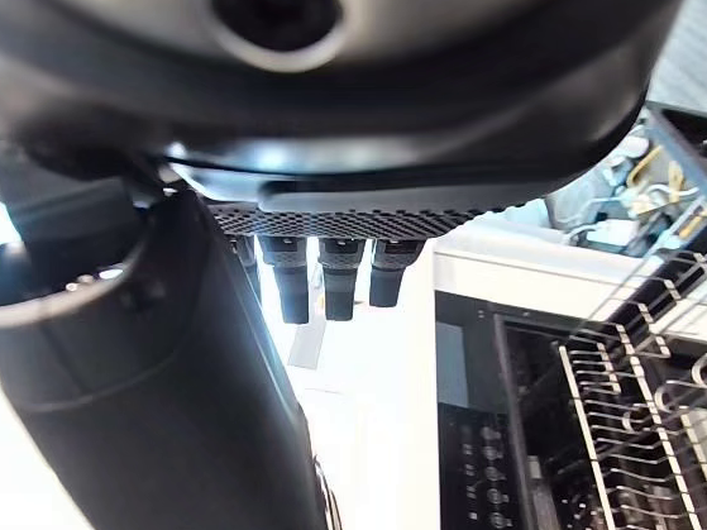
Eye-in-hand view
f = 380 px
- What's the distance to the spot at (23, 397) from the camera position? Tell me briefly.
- Around 0.049 metres.
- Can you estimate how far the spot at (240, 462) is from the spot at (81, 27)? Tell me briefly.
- It comes to 0.065 metres.
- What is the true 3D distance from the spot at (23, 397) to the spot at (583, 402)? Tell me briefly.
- ~0.573 metres
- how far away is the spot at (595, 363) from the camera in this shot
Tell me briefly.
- Estimated at 0.528 metres.
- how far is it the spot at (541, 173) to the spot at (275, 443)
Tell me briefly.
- roughly 0.066 metres
